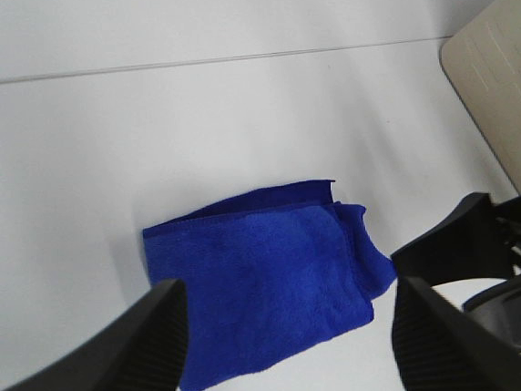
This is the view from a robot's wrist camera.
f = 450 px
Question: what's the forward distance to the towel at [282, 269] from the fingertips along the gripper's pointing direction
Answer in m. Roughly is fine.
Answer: Around 0.17 m.

